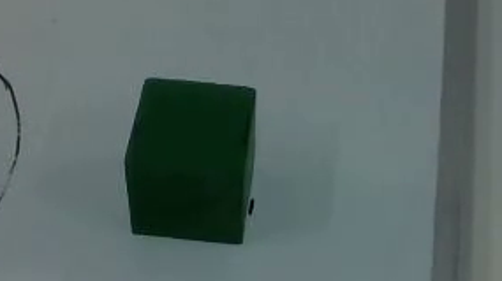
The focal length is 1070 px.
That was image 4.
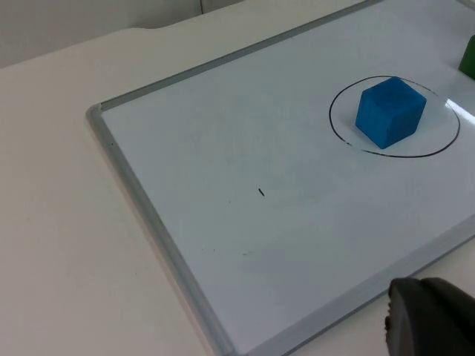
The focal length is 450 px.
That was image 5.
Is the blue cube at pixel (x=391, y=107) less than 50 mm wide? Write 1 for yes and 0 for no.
0
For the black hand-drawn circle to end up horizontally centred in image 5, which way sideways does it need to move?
left
